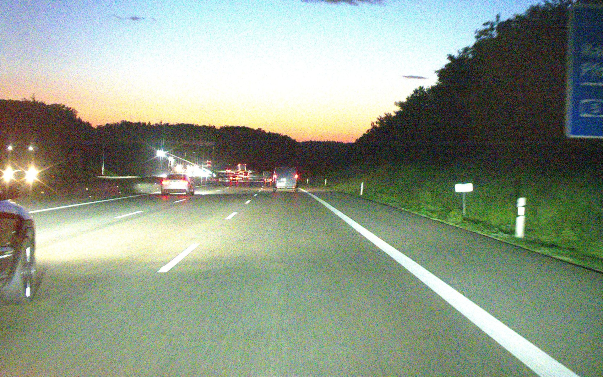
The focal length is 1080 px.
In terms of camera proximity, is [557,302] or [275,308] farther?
[557,302]

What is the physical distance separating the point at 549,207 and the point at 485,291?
20454 millimetres

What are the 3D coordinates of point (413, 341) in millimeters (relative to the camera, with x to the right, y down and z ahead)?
(1041, 1424, 9865)

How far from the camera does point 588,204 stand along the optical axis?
3149 centimetres

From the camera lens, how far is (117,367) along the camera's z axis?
833 cm

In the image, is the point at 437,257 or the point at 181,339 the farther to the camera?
the point at 437,257

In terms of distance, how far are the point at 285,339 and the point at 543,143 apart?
35222mm

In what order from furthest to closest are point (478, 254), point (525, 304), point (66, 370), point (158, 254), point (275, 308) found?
point (478, 254) > point (158, 254) > point (525, 304) > point (275, 308) > point (66, 370)

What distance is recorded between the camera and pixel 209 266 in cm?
1706

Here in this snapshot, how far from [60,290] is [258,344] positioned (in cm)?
478

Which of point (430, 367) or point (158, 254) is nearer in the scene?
point (430, 367)

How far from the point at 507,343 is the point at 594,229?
17542mm

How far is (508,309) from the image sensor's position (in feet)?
40.3

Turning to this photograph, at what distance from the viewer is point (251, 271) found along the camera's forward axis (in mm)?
16383

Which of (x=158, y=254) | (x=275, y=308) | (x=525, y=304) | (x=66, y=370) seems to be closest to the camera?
(x=66, y=370)

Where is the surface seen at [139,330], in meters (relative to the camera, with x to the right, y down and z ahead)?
(-1.52, 1.38, 10.27)

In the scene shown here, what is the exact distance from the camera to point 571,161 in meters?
46.0

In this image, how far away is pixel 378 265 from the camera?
699 inches

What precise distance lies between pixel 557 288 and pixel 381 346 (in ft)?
19.0

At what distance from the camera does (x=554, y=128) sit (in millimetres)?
44443

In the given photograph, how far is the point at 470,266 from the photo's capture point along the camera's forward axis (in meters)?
17.9

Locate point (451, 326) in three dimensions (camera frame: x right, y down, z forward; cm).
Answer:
(153, 141, 1077)

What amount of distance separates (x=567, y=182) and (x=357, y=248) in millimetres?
19430
